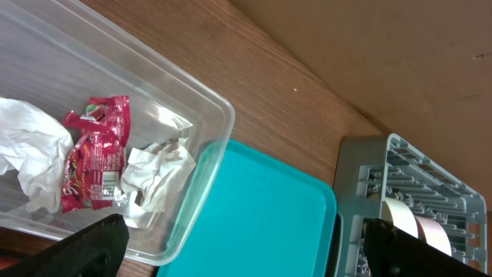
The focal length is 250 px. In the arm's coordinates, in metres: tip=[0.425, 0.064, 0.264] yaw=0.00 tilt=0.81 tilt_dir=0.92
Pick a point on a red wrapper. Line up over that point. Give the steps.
Red wrapper: at (94, 166)
Where the gripper would land: (136, 192)
Gap right in the image ~ -0.047 m
Gap up in the image ~ 0.030 m
Image right, in the arm's axes = (cos(yaw), sin(yaw)) = (cos(0.00), sin(0.00)) = (1.000, 0.000)
Image up, in the arm's axes = (-sin(yaw), cos(yaw)) = (0.000, 1.000)
Move = gap right * image right + gap up * image up = -0.047 * (1.000, 0.000) + 0.030 * (0.000, 1.000) = (-0.047, 0.030) m
New position = tip + move = (0.425, 0.064) + (-0.047, 0.030) = (0.378, 0.094) m
Distance to move = sqrt((-0.047)**2 + 0.030**2) = 0.056 m
Lined up before moving (within 0.02 m)? 0.056 >= 0.02, so no
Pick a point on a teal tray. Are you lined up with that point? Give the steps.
Teal tray: at (260, 235)
Where the gripper would land: (136, 192)
Gap right in the image ~ 0.197 m
Gap up in the image ~ -0.075 m
Image right, in the arm's axes = (cos(yaw), sin(yaw)) = (cos(0.00), sin(0.00)) = (1.000, 0.000)
Image up, in the arm's axes = (-sin(yaw), cos(yaw)) = (0.000, 1.000)
Move = gap right * image right + gap up * image up = 0.197 * (1.000, 0.000) + (-0.075) * (0.000, 1.000) = (0.197, -0.075) m
New position = tip + move = (0.425, 0.064) + (0.197, -0.075) = (0.622, -0.011) m
Distance to move = sqrt(0.197**2 + (-0.075)**2) = 0.211 m
Lined up (within 0.02 m)? 0.211 >= 0.02, so no
